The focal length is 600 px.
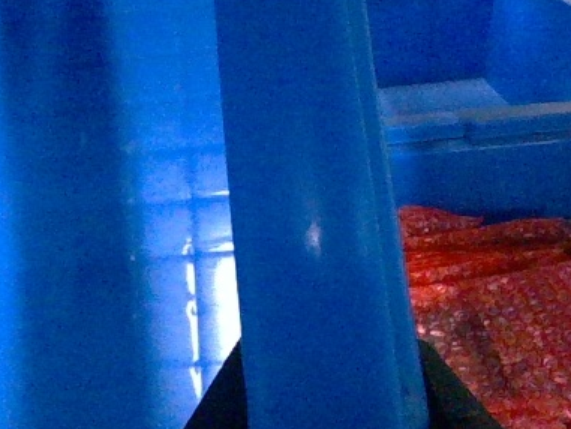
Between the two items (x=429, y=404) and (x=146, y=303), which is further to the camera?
(x=146, y=303)

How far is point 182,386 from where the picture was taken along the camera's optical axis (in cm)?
20.8

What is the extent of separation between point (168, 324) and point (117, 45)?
0.362 ft

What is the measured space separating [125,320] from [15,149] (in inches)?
3.10

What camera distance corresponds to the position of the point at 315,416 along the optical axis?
6.4 cm

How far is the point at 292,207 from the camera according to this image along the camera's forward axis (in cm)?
6.9

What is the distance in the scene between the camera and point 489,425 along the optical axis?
0.08 meters

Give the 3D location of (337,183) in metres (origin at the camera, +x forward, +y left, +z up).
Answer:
(0.069, -0.006, 0.004)

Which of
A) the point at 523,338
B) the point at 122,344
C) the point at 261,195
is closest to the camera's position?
the point at 261,195

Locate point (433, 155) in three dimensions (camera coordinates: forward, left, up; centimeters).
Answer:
(44.5, -10.9, 4.4)

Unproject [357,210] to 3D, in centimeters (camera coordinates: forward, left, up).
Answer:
(6.8, -0.8, 0.0)

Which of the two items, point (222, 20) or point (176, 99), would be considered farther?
point (176, 99)

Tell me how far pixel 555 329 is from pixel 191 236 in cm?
22.5

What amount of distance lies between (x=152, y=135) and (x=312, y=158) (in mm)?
174

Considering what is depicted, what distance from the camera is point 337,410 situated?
0.06m

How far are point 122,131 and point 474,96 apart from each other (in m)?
0.59

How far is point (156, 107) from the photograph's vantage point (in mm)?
235

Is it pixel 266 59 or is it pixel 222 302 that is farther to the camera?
pixel 222 302

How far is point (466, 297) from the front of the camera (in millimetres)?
385

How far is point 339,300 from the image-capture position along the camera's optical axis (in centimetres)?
6.6

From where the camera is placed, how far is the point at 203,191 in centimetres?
23.4

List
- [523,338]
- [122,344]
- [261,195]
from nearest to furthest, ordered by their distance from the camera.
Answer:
[261,195], [122,344], [523,338]
